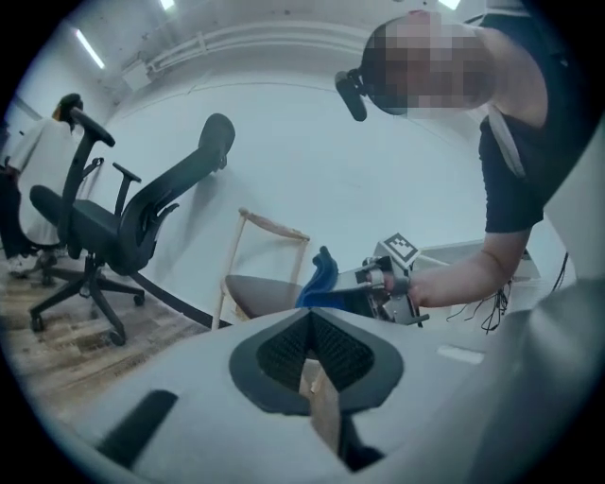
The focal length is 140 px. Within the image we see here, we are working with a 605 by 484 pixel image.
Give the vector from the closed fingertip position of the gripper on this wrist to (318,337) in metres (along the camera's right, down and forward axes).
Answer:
(0.001, 0.019, -0.014)

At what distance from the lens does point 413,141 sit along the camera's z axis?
98.1cm

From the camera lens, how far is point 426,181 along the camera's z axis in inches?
35.76

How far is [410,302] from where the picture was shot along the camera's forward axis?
8.23 inches

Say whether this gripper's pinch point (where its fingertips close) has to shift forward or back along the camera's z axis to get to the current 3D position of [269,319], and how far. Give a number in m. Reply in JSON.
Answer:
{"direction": "back", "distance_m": 0.020}

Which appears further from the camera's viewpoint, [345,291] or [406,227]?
[406,227]

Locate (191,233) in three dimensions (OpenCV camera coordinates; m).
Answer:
(-0.715, -0.050, 0.750)

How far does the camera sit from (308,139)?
0.898 m

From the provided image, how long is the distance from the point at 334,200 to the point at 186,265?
98.6 centimetres

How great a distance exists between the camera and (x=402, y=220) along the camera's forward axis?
83.6cm

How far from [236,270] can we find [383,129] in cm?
158.5

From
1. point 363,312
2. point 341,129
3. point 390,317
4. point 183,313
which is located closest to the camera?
point 390,317

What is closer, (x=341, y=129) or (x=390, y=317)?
(x=390, y=317)

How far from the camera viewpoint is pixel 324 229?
79.7 centimetres

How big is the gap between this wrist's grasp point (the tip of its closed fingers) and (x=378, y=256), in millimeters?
189

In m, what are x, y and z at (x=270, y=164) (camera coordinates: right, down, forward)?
(-0.230, -0.503, 0.849)

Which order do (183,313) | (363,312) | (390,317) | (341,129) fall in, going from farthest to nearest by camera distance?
(341,129), (183,313), (363,312), (390,317)

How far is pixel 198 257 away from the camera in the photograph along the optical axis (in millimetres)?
732

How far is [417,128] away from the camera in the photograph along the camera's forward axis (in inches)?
40.54

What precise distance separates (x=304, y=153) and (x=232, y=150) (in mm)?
525

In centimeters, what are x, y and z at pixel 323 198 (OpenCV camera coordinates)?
(10.5, -25.8, 82.8)

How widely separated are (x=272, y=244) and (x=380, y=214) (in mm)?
681

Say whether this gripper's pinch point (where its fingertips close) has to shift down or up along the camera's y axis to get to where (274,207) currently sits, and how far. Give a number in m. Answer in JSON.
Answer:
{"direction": "up", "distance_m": 0.249}

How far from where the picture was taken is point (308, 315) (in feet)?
0.332

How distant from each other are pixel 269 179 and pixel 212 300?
802 millimetres

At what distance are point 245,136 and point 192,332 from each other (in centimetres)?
132.4

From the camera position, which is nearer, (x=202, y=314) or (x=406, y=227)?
(x=202, y=314)
